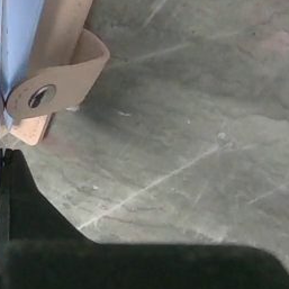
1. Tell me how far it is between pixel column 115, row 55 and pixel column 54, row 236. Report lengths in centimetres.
10.6 cm
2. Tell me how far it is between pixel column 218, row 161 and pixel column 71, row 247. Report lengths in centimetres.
15.8 cm
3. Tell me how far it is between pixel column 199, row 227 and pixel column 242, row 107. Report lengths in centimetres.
6.1 cm
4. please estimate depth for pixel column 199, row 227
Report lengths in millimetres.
212 mm
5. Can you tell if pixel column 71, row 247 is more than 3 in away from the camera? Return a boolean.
false
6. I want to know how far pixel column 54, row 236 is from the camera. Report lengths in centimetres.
8.1 cm
